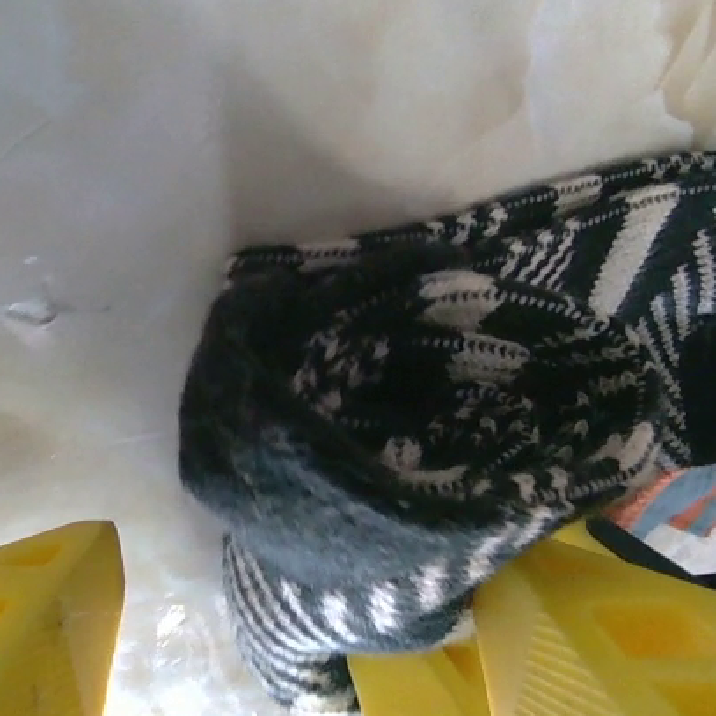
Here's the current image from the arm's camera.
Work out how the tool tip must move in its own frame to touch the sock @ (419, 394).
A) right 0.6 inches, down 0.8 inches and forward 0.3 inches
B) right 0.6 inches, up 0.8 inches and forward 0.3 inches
B
